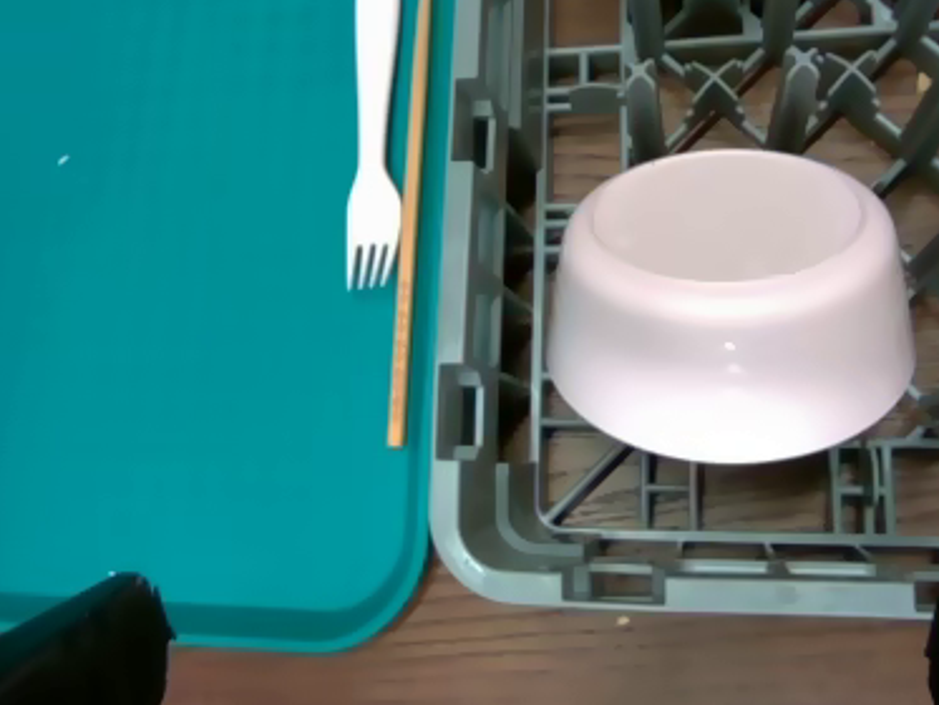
With the gripper as reference, the teal tray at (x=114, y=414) sits to the left.
With the gripper as reference, the thin wooden chopstick sits to the left.
In gripper coordinates, the vertical delta from the gripper's pointing axis to the thin wooden chopstick is 4.1 centimetres up.
As far as I can tell, the teal tray is 38.1 centimetres from the camera.
The forward distance from the fingertips along the approach axis to the thin wooden chopstick is 33.6 centimetres.
